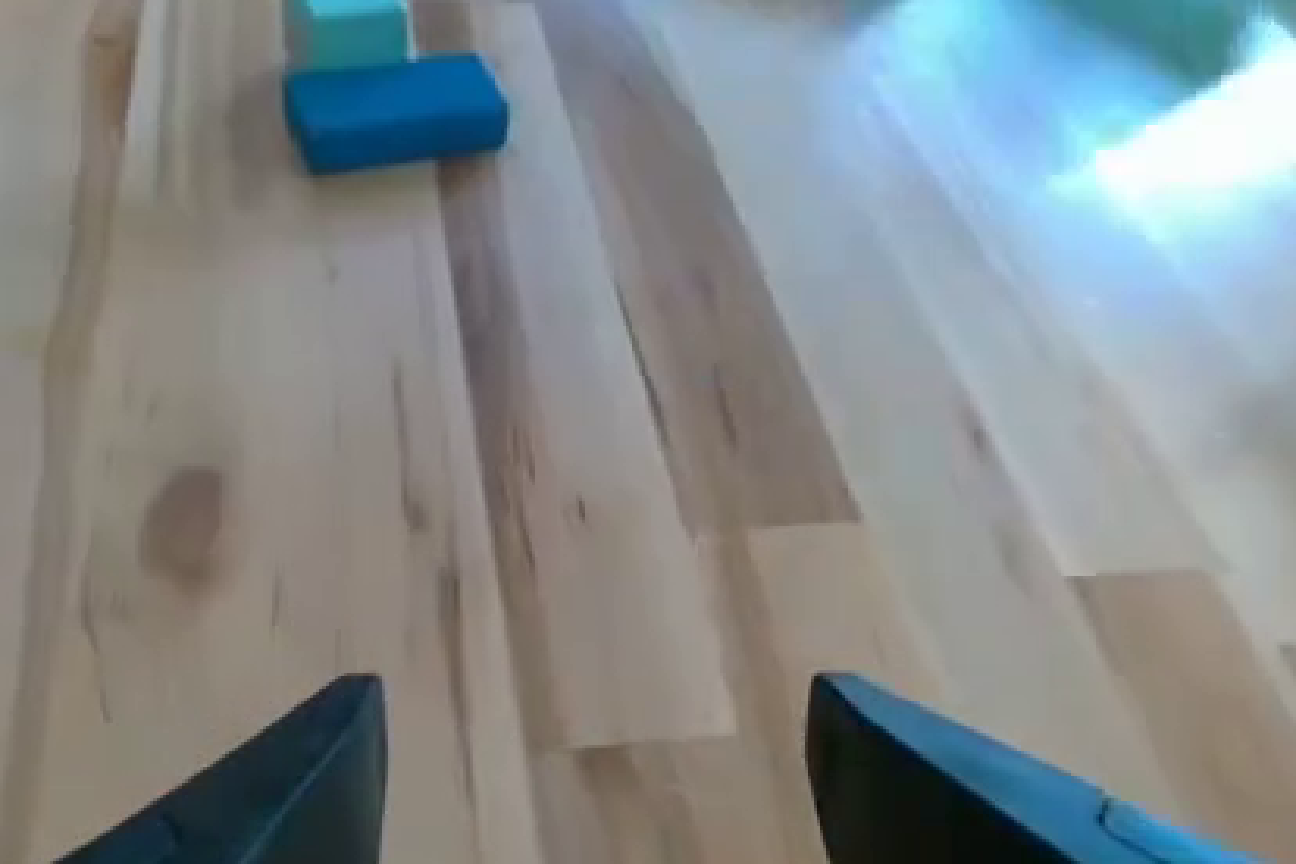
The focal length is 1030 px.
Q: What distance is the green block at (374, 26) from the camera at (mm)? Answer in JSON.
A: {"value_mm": 290}
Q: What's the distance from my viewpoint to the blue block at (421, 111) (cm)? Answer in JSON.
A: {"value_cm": 28.8}
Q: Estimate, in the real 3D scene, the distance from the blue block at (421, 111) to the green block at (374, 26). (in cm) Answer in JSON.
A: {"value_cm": 2.9}
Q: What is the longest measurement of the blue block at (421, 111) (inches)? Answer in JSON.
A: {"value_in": 2.4}
